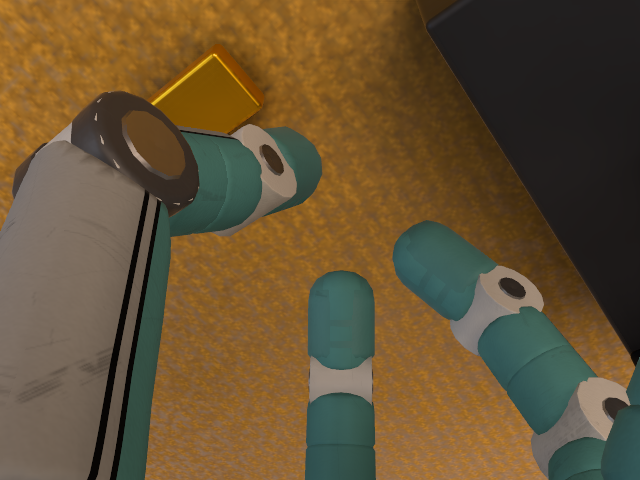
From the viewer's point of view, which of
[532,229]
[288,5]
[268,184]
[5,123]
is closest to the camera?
[268,184]

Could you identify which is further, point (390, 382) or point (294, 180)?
point (390, 382)

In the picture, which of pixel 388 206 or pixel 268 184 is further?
pixel 388 206

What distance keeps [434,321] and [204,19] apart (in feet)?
0.525

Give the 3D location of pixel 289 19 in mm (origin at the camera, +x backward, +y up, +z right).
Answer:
(-177, 69, -10)

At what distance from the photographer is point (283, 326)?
0.263 meters

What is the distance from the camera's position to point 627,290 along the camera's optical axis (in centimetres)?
18.9

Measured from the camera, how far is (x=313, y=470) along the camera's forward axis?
13.8 cm

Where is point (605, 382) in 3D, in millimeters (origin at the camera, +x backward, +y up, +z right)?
(-114, -29, 58)

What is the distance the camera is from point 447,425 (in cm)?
30.7

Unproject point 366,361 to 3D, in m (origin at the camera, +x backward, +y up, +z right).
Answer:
(-0.148, -0.032, 0.012)

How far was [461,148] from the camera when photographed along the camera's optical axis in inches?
7.99

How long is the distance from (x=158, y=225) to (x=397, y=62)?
0.137 metres

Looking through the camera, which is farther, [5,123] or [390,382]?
[390,382]

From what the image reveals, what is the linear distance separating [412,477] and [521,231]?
0.189 meters

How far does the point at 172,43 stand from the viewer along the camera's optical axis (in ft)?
0.601

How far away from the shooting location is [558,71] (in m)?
0.144

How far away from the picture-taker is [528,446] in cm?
31.6

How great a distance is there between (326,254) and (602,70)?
4.94 inches

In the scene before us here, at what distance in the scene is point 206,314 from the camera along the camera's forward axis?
26.0 centimetres

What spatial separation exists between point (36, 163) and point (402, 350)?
224 mm

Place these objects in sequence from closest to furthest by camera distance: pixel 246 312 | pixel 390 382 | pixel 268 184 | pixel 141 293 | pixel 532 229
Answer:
pixel 141 293, pixel 268 184, pixel 532 229, pixel 246 312, pixel 390 382
